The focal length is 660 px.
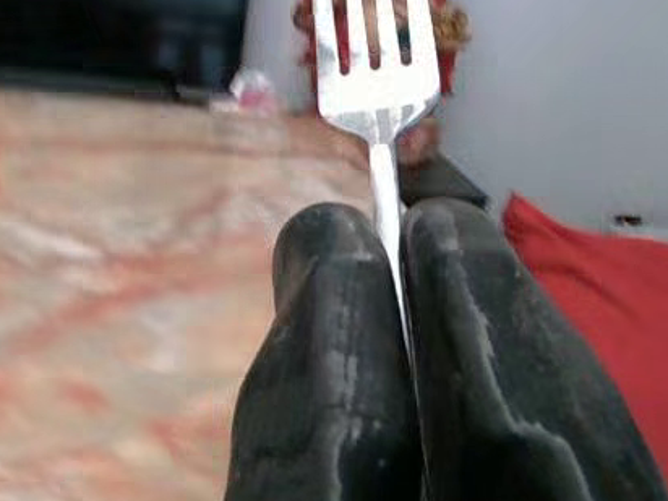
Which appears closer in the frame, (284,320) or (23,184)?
(284,320)

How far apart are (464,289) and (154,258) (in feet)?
1.341

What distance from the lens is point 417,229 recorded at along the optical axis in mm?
88

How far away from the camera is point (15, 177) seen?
53.3 centimetres

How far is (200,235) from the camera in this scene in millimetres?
497

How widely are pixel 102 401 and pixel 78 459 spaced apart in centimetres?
4.0

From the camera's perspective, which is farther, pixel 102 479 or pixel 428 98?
pixel 102 479

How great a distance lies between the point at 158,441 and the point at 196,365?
2.45 inches

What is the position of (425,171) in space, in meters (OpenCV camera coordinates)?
(0.177, -0.155, 1.279)

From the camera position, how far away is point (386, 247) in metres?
0.099

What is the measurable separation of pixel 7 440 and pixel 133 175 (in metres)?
0.339

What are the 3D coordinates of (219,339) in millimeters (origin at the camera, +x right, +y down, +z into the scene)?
(-68, 53, 383)

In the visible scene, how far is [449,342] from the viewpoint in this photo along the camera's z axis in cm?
6.7

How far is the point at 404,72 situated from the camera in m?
0.118

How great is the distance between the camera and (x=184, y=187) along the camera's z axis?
0.582 meters

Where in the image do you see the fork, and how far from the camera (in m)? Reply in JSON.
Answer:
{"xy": [378, 96], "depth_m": 0.117}

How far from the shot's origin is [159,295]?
1.357 feet

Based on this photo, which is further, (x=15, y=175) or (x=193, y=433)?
(x=15, y=175)
